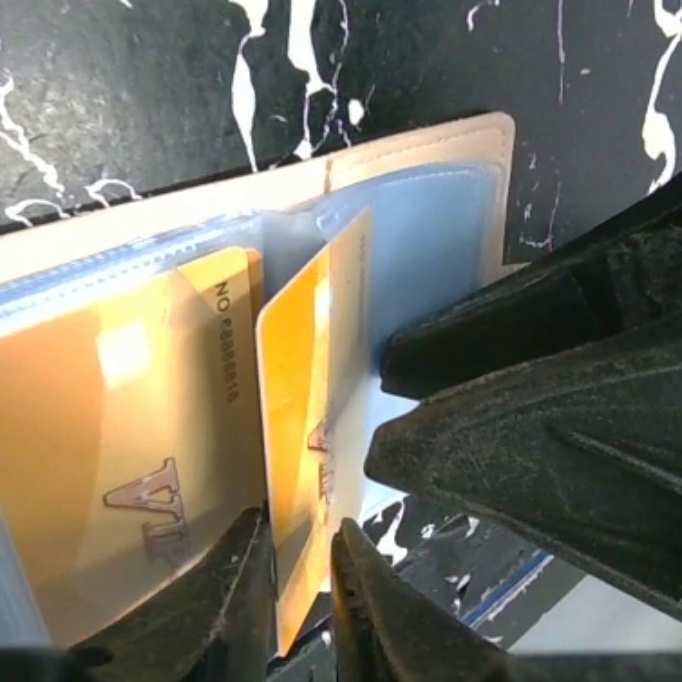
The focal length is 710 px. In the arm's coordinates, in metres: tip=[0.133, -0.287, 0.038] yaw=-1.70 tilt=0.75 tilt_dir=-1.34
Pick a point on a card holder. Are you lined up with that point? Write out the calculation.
Card holder: pixel (433, 214)
Spot straight below the gripper: (286, 516)
Gap right in the picture ≈ 0.053 m
Gap up in the picture ≈ 0.050 m
Picture right, in the arm's axes = (cos(yaw), sin(yaw)) = (cos(-1.70), sin(-1.70)) = (-0.129, -0.992)
Picture up, in the arm's axes = (-sin(yaw), cos(yaw)) = (0.992, -0.129)
Move = gap right * picture right + gap up * picture up = 0.053 * (-0.129, -0.992) + 0.050 * (0.992, -0.129) = (0.043, -0.059) m
Target = tip + move = (0.133, -0.287) + (0.043, -0.059) = (0.176, -0.346) m
Length of the move = sqrt(0.043^2 + (-0.059)^2) = 0.073 m
Lined up (within 0.02 m)? 0.073 >= 0.02, so no
